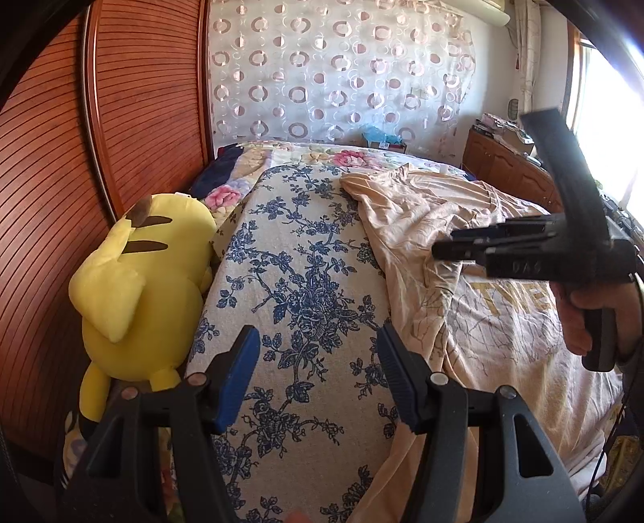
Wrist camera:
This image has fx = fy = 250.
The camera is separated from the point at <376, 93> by 1.589 m.
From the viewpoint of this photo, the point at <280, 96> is 1.593 m away.
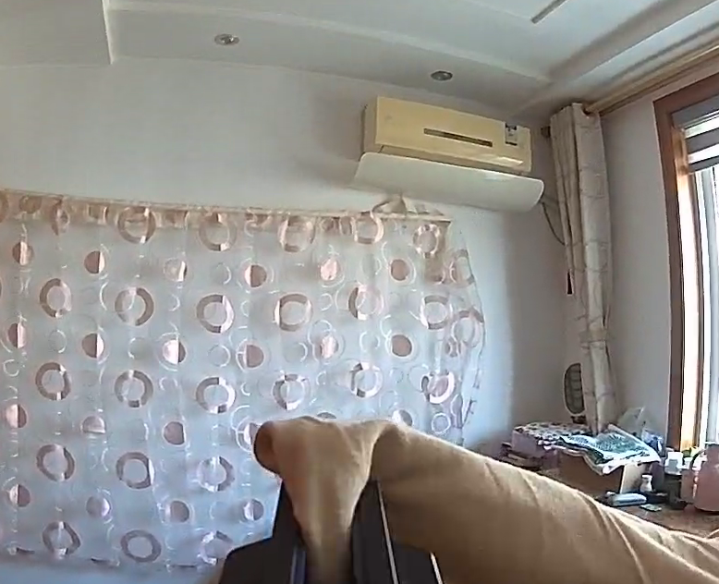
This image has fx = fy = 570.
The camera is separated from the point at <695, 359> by 1.991 m.
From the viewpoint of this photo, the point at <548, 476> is 2.131 m away.
